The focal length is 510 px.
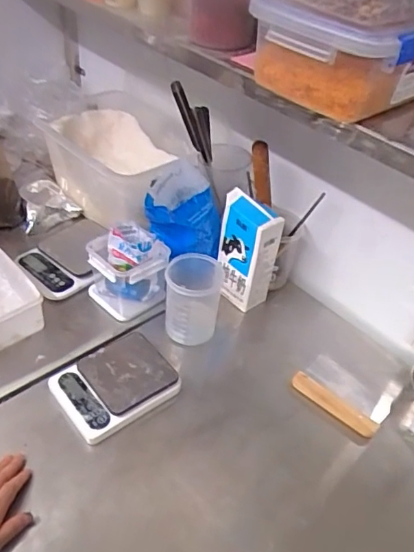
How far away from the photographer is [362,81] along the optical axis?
0.54 metres

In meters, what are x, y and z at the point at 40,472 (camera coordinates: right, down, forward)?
(-0.234, 0.277, 0.697)

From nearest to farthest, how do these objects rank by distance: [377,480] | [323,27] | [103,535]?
[323,27] → [103,535] → [377,480]

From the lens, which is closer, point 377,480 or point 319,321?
point 377,480

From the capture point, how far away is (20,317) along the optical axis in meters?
0.83

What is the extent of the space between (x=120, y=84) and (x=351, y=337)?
798mm

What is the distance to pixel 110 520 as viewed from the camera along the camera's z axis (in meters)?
0.66

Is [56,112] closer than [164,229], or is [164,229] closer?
[164,229]

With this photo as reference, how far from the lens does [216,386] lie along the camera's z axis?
837 millimetres

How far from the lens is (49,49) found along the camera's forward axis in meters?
1.21

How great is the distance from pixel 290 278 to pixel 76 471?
58.3cm

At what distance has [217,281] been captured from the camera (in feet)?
2.84

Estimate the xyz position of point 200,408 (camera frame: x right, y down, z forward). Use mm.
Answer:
(-10, 211, 803)

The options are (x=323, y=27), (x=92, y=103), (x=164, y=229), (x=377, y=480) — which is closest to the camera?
(x=323, y=27)

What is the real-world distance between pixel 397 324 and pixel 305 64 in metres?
0.60

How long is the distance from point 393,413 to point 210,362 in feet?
1.02

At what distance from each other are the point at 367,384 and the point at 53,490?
0.53 metres

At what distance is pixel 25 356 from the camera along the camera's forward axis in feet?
2.73

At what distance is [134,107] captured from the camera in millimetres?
1174

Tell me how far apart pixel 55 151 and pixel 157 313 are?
0.44m

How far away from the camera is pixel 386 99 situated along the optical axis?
0.56 meters

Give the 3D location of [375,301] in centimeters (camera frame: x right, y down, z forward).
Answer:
(32.4, 4.9, 98.6)

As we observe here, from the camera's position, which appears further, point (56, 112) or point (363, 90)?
point (56, 112)
